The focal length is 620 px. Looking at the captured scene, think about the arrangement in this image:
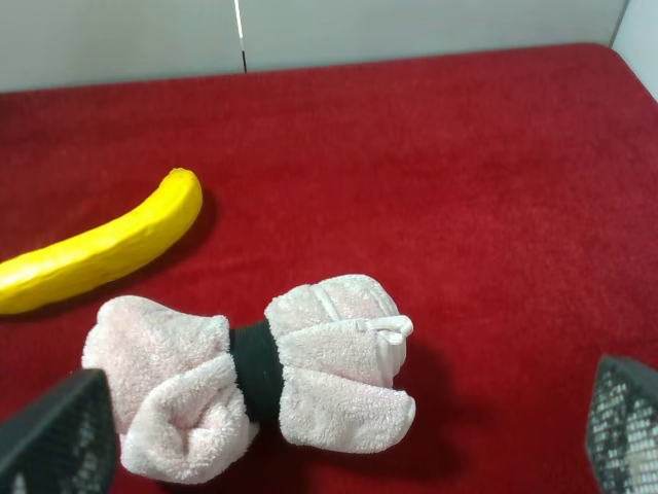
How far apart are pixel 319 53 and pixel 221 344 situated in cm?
39.8

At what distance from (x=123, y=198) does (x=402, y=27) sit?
328 mm

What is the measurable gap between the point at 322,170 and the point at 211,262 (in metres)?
0.134

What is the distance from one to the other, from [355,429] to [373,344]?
0.154 ft

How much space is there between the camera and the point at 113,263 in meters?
0.448

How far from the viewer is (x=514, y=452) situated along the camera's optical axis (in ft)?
1.226

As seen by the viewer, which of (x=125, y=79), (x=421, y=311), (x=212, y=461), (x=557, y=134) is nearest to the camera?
(x=212, y=461)

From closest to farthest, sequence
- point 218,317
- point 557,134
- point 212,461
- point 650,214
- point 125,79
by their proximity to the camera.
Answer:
point 212,461 → point 218,317 → point 650,214 → point 557,134 → point 125,79

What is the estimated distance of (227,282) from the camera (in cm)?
46.1

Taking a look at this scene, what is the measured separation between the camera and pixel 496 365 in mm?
412

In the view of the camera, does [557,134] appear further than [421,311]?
Yes

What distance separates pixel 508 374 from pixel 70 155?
0.413 metres

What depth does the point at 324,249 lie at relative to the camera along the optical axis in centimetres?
48.1

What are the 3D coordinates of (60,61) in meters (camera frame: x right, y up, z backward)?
(-0.265, 0.188, -0.622)

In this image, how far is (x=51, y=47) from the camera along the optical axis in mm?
611

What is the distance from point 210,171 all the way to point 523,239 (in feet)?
0.880

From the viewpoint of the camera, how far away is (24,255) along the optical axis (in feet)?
1.436

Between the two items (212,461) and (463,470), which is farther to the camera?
(463,470)

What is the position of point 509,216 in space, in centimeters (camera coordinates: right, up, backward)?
(14.7, 2.7, -50.1)

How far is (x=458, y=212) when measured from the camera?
19.86 inches

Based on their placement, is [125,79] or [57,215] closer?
[57,215]

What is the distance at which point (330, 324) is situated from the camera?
1.136ft

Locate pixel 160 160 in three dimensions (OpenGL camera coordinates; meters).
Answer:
(-0.147, 0.081, -0.553)
